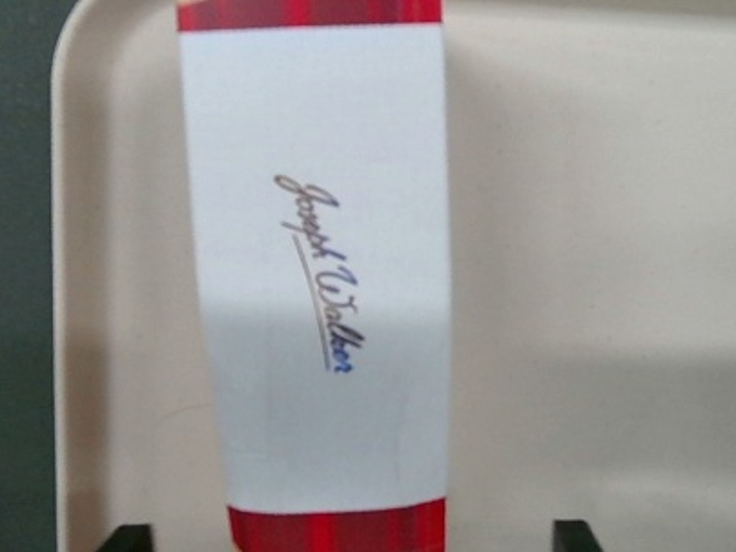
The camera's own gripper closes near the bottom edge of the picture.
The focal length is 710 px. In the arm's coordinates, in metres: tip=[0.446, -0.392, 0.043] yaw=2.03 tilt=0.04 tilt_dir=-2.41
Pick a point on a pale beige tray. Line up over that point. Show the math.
Pale beige tray: pixel (689, 310)
Spot straight below the gripper: (348, 527)
Error right in the image ≈ 0.091 m
Error up in the image ≈ 0.044 m
Image right, in the arm's axes = (cos(yaw), sin(yaw)) = (cos(2.03), sin(2.03)) = (-0.443, 0.896)
Image up, in the arm's axes = (-sin(yaw), cos(yaw)) = (-0.896, -0.443)
Move = error right * image right + error up * image up = 0.091 * (-0.443, 0.896) + 0.044 * (-0.896, -0.443) = (-0.080, 0.062) m
Goal = tip + move = (0.446, -0.392) + (-0.080, 0.062) = (0.366, -0.330) m
Distance to move = sqrt((-0.080)^2 + 0.062^2) = 0.101 m
Already lined up (within 0.02 m)? 0.101 >= 0.02, so no
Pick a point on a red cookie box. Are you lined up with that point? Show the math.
Red cookie box: pixel (321, 272)
Spot straight below the gripper: (348, 527)
Error right in the image ≈ 0.001 m
Error up in the image ≈ 0.063 m
Image right, in the arm's axes = (cos(yaw), sin(yaw)) = (cos(2.03), sin(2.03)) = (-0.443, 0.896)
Image up, in the arm's axes = (-sin(yaw), cos(yaw)) = (-0.896, -0.443)
Move = error right * image right + error up * image up = 0.001 * (-0.443, 0.896) + 0.063 * (-0.896, -0.443) = (-0.057, -0.027) m
Goal = tip + move = (0.446, -0.392) + (-0.057, -0.027) = (0.389, -0.419) m
Distance to move = sqrt((-0.057)^2 + (-0.027)^2) = 0.063 m
Lined up (within 0.02 m)? 0.063 >= 0.02, so no
